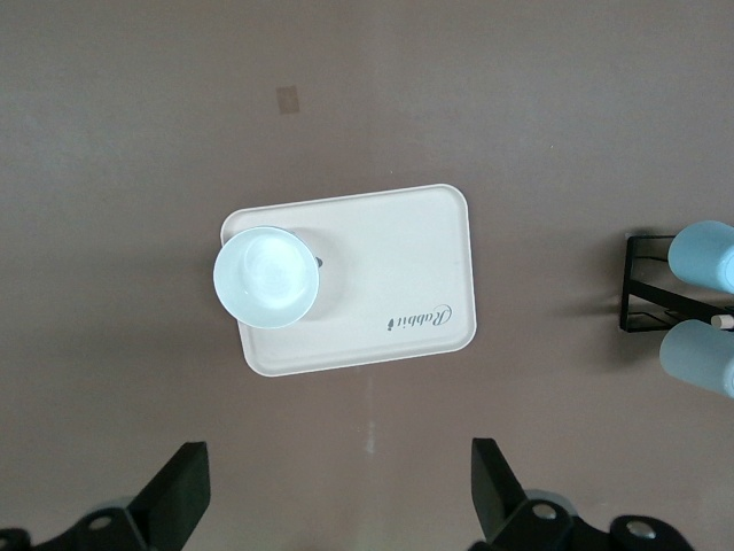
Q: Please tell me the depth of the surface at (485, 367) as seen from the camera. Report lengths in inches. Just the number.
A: 24.2
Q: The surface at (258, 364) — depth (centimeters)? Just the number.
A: 59.1
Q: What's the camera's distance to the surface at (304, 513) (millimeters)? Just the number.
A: 647
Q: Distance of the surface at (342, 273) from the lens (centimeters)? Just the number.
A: 57.1
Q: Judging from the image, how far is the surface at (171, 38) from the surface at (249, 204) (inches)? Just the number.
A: 8.0
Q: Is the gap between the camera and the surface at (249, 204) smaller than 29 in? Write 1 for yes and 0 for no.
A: 1
